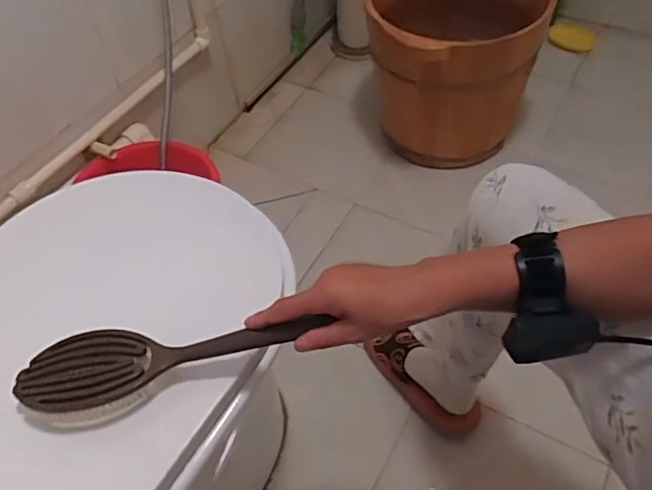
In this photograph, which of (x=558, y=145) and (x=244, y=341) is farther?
(x=558, y=145)

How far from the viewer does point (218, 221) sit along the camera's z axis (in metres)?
0.683

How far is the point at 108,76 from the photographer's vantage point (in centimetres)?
104.3

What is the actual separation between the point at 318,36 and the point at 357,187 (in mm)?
586

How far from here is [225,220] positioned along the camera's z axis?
68.4 centimetres

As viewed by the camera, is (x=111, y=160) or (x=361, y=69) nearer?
(x=111, y=160)

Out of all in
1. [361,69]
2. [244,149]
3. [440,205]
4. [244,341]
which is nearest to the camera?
[244,341]

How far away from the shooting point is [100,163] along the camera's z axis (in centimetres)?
99.4

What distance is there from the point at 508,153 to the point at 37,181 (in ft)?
3.288

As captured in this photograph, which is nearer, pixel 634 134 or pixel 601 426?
pixel 601 426

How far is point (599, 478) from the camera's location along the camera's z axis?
837mm

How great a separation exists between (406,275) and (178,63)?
88.0 centimetres

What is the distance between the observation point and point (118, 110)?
1073 millimetres

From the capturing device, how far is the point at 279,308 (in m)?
0.483

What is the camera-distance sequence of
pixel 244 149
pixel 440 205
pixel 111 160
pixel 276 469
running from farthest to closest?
1. pixel 244 149
2. pixel 440 205
3. pixel 111 160
4. pixel 276 469

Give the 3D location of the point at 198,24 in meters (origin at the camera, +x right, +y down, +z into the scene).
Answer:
(-0.262, -0.452, 1.171)

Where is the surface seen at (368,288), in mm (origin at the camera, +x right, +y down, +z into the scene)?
(34, 35, 460)

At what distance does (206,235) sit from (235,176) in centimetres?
58.6

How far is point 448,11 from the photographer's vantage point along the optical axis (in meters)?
1.291

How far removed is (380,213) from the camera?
121.2cm

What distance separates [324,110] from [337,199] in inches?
13.28

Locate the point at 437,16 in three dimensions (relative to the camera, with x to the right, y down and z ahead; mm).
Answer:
(253, -519, 1295)

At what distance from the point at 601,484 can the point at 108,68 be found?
1063 millimetres
